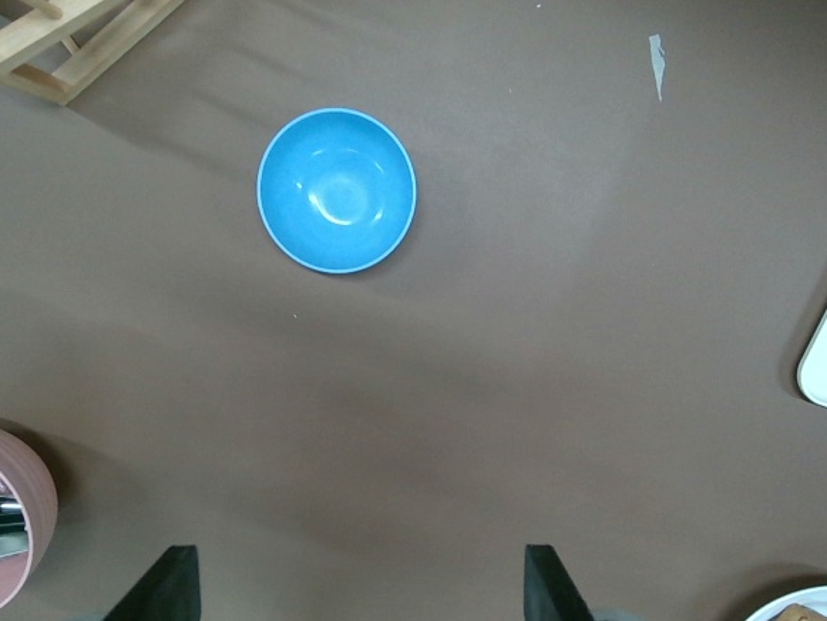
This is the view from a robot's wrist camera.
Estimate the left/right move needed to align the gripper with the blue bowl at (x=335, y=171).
Left: 5 centimeters
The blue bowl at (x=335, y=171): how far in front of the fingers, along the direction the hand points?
Around 34 centimeters
